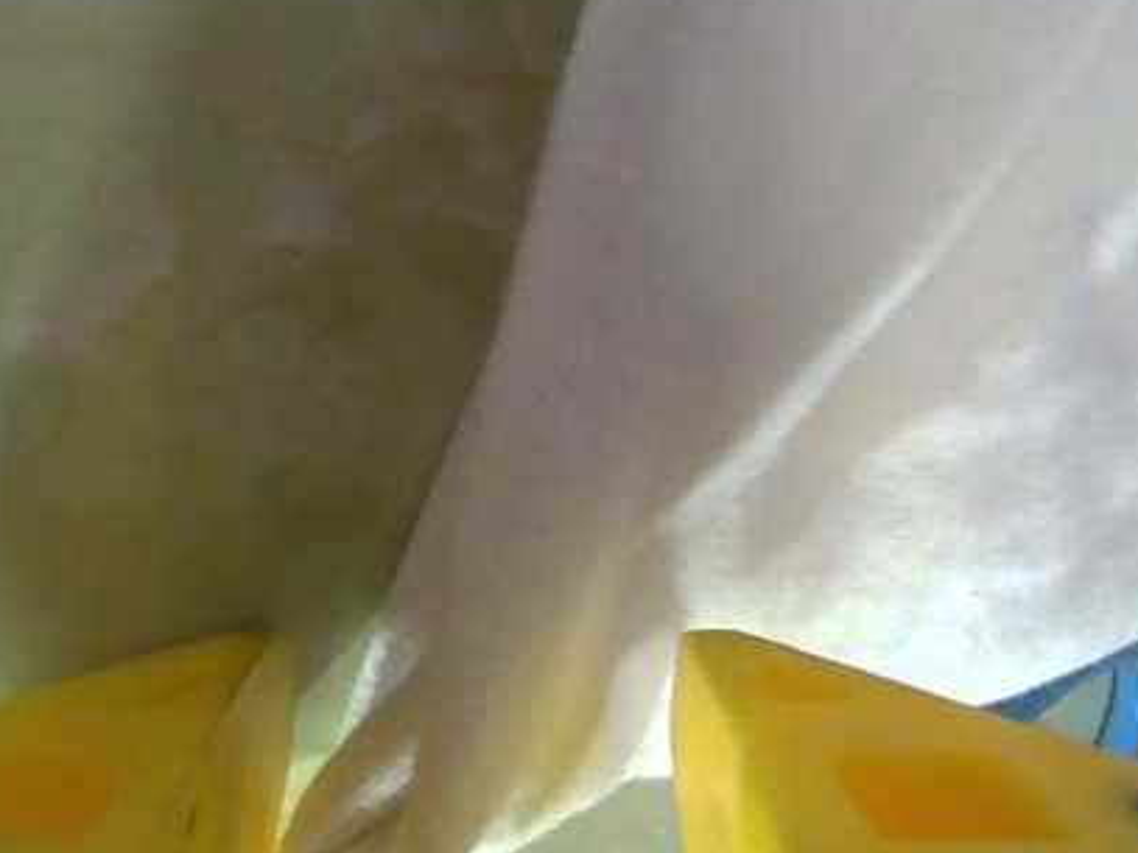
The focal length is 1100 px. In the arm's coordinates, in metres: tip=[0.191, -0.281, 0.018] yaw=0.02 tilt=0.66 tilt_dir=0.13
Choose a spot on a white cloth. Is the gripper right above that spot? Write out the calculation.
White cloth: pixel (932, 309)
Where the gripper would land: (476, 616)
Error right in the picture ~ 0.065 m
Error up in the picture ~ 0.011 m
Picture right, in the arm's axes = (cos(yaw), sin(yaw)) = (cos(0.02), sin(0.02)) = (1.000, 0.020)
Picture up, in the arm's axes = (-sin(yaw), cos(yaw)) = (-0.020, 1.000)
Move = error right * picture right + error up * picture up = 0.065 * (1.000, 0.020) + 0.011 * (-0.020, 1.000) = (0.065, 0.012) m
New position = tip + move = (0.191, -0.281) + (0.065, 0.012) = (0.256, -0.269) m
Length of the move = sqrt(0.065**2 + 0.012**2) = 0.066 m
Lined up (within 0.02 m)? 0.066 >= 0.02, so no
